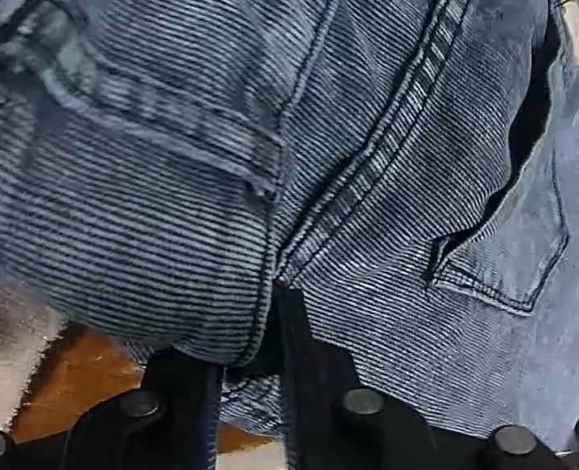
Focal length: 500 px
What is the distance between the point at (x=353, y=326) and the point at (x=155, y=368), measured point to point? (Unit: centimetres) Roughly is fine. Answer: 7 cm
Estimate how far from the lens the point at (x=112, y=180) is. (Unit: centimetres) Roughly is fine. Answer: 9 cm
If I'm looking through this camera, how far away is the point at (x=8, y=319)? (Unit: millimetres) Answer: 102 mm
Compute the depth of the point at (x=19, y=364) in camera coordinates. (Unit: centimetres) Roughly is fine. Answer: 11 cm
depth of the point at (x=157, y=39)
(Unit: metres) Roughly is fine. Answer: 0.09 m
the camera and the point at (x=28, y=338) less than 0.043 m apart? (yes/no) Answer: No
